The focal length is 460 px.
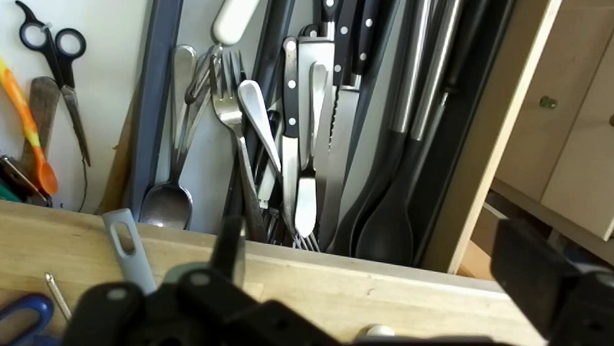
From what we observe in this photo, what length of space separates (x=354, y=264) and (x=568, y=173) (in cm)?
85.8

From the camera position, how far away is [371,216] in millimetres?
543

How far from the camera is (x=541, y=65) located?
4.025 ft

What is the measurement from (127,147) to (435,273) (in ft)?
1.101

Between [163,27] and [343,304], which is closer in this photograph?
[343,304]

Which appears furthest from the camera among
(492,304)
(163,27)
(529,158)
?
(529,158)

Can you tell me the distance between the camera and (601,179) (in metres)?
0.962

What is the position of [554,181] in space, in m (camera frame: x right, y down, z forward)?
(0.561, 0.020, 1.092)

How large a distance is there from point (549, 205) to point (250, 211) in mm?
845

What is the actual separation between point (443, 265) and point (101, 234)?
14.28 inches

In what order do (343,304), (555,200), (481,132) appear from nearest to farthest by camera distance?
(343,304) → (481,132) → (555,200)

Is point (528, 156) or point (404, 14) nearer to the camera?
point (404, 14)

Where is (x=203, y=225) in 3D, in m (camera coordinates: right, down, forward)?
(-0.121, 0.062, 0.534)

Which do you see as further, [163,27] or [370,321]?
[163,27]

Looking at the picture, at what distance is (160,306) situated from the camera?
109 millimetres

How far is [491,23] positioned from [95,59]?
1.343 feet

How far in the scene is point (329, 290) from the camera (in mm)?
375

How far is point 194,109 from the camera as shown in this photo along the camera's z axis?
0.483 metres

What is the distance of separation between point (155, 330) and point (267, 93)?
40.1 cm

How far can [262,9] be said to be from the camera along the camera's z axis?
0.472 m

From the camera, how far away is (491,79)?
0.498 meters

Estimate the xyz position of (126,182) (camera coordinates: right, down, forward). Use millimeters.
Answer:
(-195, 10, 488)

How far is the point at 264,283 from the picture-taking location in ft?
1.186
